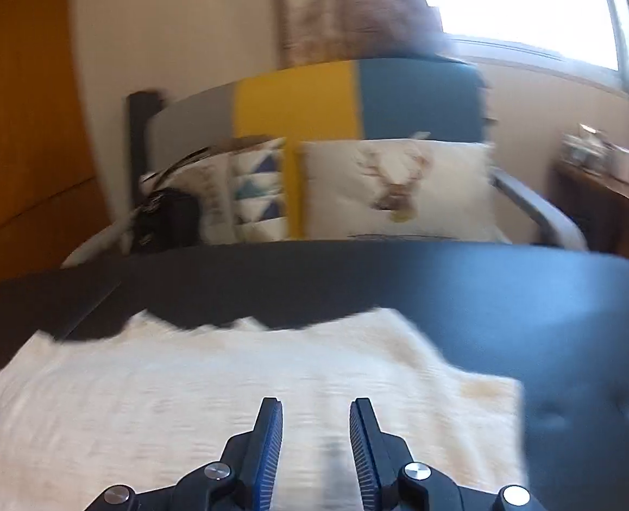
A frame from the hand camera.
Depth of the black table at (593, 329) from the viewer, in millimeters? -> 246 millimeters or so.
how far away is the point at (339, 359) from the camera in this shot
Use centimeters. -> That's 22.3 centimeters.
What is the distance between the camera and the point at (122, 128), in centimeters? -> About 130.6 centimeters from the camera.
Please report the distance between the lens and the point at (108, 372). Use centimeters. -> Depth: 21.9 centimeters.
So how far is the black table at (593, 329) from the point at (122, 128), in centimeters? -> They're about 172.5 centimeters apart.
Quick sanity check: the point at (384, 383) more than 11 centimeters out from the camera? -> Yes
